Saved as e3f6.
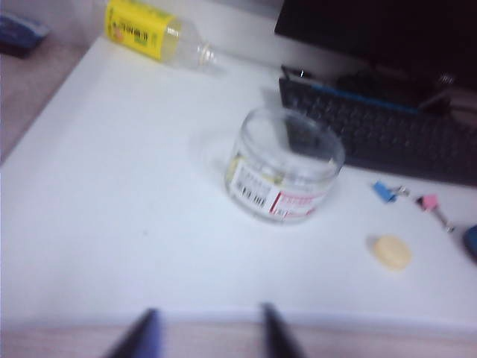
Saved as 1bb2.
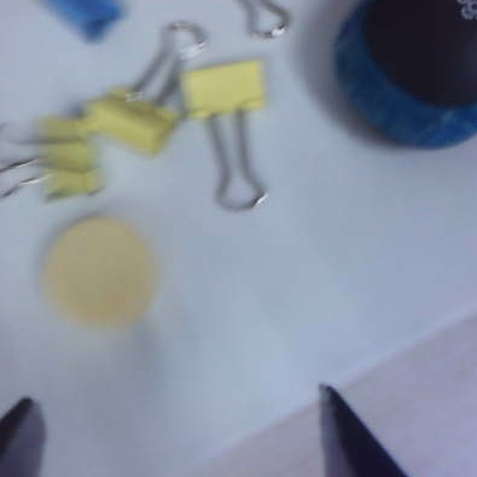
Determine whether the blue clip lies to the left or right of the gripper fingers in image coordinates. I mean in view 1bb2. Left.
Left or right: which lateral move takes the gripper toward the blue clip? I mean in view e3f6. Right.
